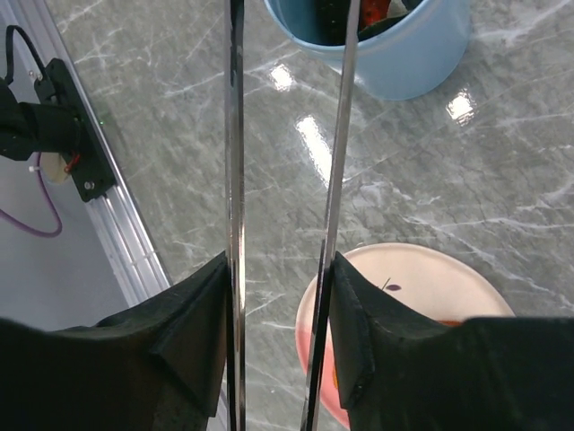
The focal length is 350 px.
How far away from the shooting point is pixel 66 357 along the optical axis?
0.045 metres

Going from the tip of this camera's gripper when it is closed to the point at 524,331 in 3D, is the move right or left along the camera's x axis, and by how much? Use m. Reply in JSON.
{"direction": "right", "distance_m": 0.027}

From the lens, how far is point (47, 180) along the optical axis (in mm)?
545

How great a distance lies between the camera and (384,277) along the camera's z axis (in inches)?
12.95

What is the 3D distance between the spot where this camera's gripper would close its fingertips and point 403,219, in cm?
20.3

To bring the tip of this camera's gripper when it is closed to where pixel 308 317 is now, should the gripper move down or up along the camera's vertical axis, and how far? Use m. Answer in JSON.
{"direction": "down", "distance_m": 0.090}

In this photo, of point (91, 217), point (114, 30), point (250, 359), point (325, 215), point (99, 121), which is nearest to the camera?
point (325, 215)

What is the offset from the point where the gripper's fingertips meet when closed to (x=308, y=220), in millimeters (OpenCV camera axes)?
(20, -11, 214)

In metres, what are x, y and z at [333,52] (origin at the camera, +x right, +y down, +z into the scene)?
(0.021, -0.084, 0.183)

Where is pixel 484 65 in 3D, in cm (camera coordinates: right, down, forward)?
(15.3, -11.9, 27.9)

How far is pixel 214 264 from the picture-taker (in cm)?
12.5

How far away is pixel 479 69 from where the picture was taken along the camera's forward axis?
281 mm

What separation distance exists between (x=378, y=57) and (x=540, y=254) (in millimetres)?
210

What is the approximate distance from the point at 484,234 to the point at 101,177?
1.523 feet

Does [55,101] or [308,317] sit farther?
[55,101]

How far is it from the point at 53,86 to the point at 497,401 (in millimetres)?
614

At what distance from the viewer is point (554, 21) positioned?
257 millimetres

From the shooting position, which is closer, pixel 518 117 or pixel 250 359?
pixel 518 117

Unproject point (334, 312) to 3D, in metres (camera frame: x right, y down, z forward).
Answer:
(0.014, 0.033, 0.119)

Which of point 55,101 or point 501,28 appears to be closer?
point 501,28

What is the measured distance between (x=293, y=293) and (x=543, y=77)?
292 mm

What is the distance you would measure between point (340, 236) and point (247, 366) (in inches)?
8.03

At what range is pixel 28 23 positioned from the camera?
513 millimetres

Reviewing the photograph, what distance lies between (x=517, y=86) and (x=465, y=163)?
0.224 feet

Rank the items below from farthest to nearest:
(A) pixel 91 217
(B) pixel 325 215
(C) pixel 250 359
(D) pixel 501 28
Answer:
1. (A) pixel 91 217
2. (C) pixel 250 359
3. (B) pixel 325 215
4. (D) pixel 501 28

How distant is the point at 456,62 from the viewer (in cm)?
27.8

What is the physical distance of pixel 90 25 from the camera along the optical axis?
0.465m
